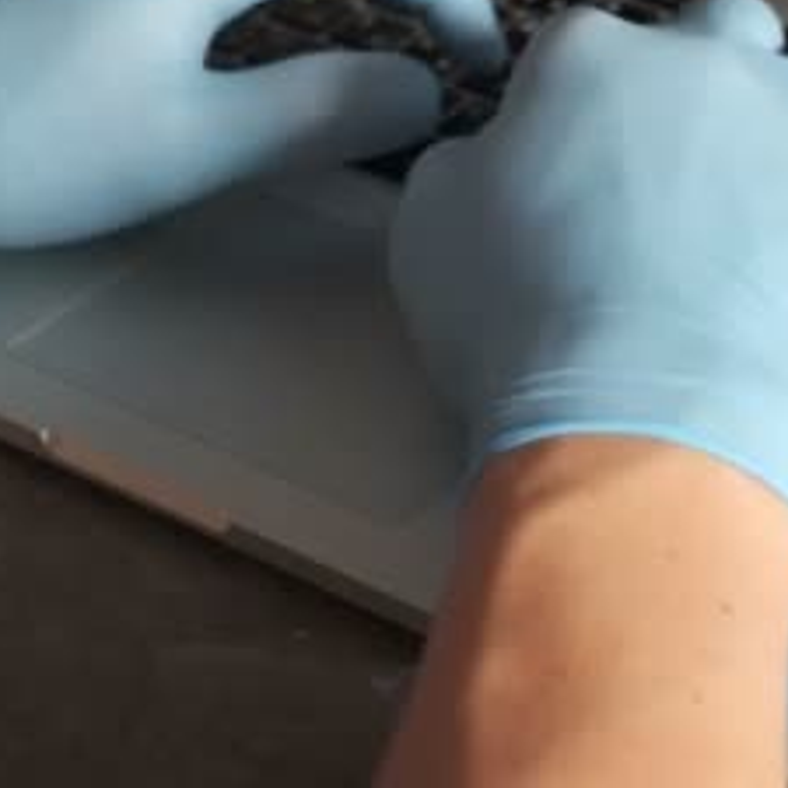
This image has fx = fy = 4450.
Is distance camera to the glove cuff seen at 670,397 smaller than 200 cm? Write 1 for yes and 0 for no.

1

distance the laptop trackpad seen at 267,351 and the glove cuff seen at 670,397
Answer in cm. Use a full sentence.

In the real scene, the laptop trackpad seen at 267,351 and the glove cuff seen at 670,397 are separated by 12.3 cm, point to point.

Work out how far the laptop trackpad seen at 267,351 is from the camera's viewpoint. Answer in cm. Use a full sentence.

In camera coordinates, the laptop trackpad seen at 267,351 has a depth of 102.0 cm.

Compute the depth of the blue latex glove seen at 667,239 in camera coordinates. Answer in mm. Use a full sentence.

The z-distance from the camera to the blue latex glove seen at 667,239 is 969 mm.

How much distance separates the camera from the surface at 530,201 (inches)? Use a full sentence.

In this image, the depth of the surface at 530,201 is roughly 39.0 in.

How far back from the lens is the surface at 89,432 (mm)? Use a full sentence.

From the lens, the surface at 89,432 is about 994 mm away.

